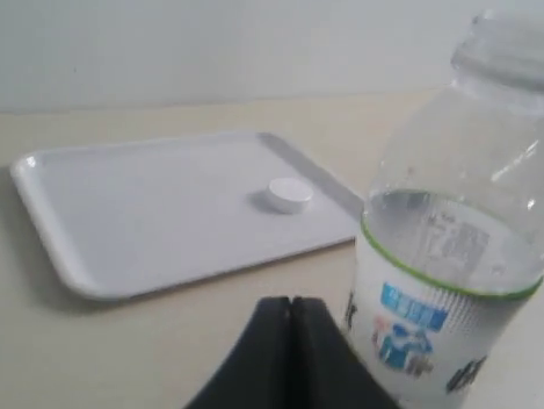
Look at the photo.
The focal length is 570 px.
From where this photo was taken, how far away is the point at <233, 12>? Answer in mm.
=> 639 millimetres from the camera.
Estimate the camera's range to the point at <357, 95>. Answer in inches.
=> 30.9 inches from the camera.
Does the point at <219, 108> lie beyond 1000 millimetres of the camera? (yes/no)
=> No.
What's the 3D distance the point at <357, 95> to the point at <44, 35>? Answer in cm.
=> roughly 40.7 centimetres
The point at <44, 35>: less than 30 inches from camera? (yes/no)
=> Yes.
